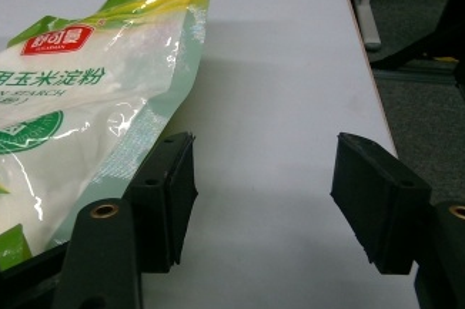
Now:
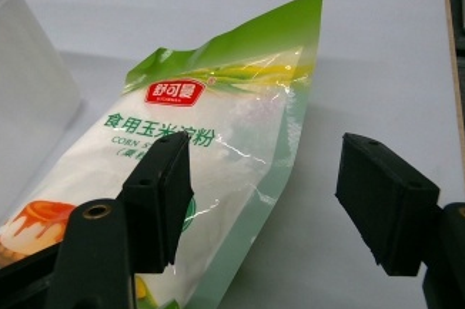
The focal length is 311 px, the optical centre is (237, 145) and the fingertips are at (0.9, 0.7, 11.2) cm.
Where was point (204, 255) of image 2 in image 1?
[78, 177]
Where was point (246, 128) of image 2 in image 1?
[140, 58]
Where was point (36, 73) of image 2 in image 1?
out of view
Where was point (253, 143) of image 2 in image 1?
[148, 69]
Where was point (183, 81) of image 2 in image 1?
[68, 28]
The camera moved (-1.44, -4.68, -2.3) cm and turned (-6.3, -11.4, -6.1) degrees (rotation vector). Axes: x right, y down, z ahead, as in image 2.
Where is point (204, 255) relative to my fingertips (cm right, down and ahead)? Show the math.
Same point in image 1: (78, 177)
Lens distortion: small
Corrected for the turn = (78, 177) rotated by (6.3, 11.4, 6.1) degrees = (149, 129)
Disparity in y = 129 − 255 = -126 px
Pixels from centre = 129 − 145 = -16 px
Depth = (focal length × move down − pixels from centre × move ahead) / disparity = (311 × (-4.68) − (-16) × (-2.3)) / (-126) = (-1455.48 − 36.8) / (-126) = -1492.28 / (-126) = 11.8 cm
Right of the camera = (x − centre x) × depth / focal length = (204 − 237) × 11.8 / 311 = -1.3 cm
Down from the camera = (y − centre y) × depth / focal length = (255 − 145) × 11.8 / 311 = 4.2 cm
From the fingertips = (right, down, depth) − fingertips = (-1.3, 4.2, 11.8) − (0.9, 0.7, 11.2) = (-2.2, 3.5, 0.6) cm
Between the fingers? no
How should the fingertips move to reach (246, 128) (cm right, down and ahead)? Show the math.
Same point in image 1: (140, 58)
Lens distortion: small
Corrected for the turn = (140, 58) rotated by (6.3, 11.4, 6.1) degrees = (214, 17)
Disparity in y = 17 − 128 = -111 px
Pixels from centre = 17 − 145 = -128 px
Depth = (focal length × move down − pixels from centre × move ahead) / disparity = (311 × (-4.68) − (-128) × (-2.3)) / (-111) = (-1455.48 − 294.4) / (-111) = -1749.88 / (-111) = 15.8 cm
Right of the camera = (x − centre x) × depth / focal length = (246 − 237) × 15.8 / 311 = 0.5 cm
Down from the camera = (y − centre y) × depth / focal length = (128 − 145) × 15.8 / 311 = -0.9 cm
From the fingertips = (right, down, depth) − fingertips = (0.5, -0.9, 15.8) − (0.9, 0.7, 11.2) = (-0.4, -1.6, 4.6) cm
Between the fingers? no
